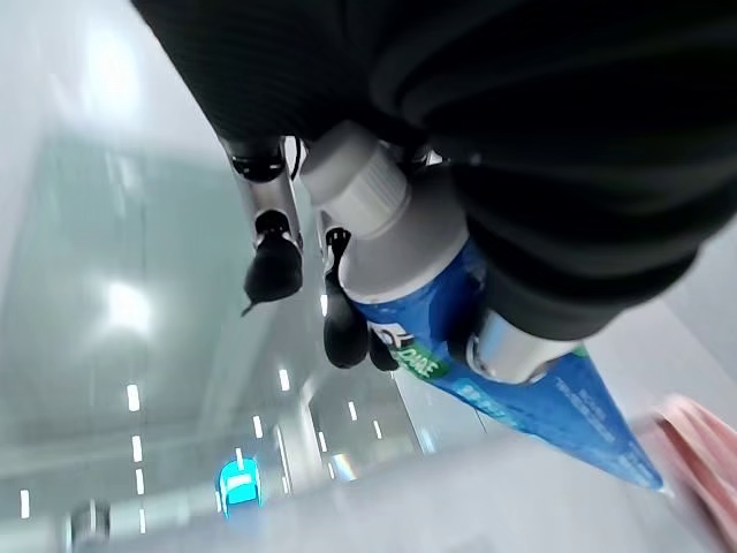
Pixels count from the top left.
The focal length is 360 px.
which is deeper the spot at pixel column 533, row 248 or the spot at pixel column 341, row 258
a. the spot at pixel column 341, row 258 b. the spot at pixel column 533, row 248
a. the spot at pixel column 341, row 258
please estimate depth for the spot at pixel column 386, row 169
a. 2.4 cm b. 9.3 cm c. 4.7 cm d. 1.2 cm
b. 9.3 cm
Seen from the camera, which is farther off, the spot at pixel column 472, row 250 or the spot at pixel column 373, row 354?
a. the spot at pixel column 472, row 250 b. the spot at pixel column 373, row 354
b. the spot at pixel column 373, row 354
